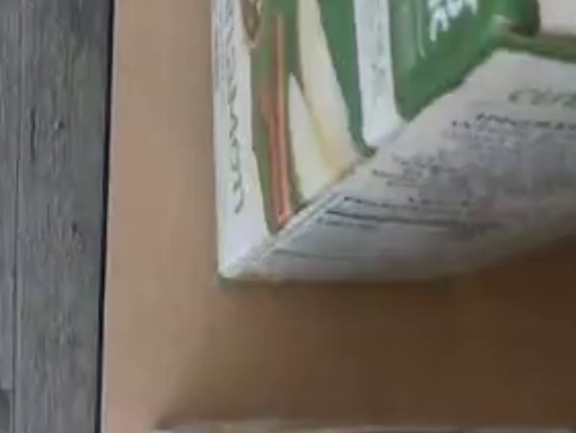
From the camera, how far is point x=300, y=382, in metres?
0.321 m.
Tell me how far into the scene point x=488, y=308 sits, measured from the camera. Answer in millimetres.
332 mm.
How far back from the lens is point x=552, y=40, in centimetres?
13.1 cm.
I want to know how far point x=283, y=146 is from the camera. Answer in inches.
9.1 in.
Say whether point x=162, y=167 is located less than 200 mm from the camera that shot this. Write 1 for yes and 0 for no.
0
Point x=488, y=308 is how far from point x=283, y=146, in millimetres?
121 mm.
